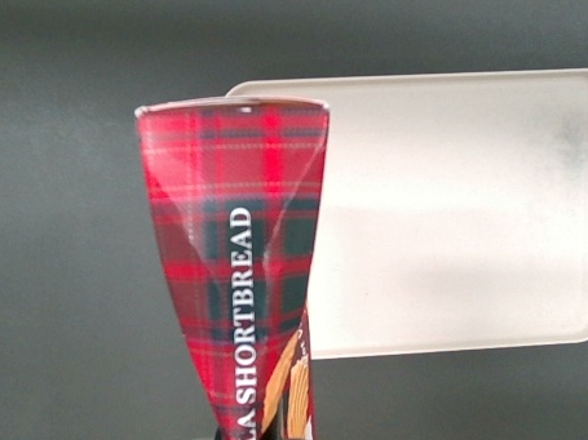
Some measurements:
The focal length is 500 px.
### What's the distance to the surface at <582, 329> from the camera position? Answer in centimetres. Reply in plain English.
That's 50.1 cm.

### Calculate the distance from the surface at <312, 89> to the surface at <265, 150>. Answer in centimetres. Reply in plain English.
About 38.7 cm apart.

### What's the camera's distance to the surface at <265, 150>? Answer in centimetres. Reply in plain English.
About 10.1 cm.

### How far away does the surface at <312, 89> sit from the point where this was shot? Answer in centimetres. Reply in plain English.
Its depth is about 47.2 cm.

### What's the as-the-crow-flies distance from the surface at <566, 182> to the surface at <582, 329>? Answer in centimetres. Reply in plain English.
The distance is about 15.0 cm.

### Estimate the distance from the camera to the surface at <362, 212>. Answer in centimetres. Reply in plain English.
The camera is 48.3 cm from the surface at <362, 212>.

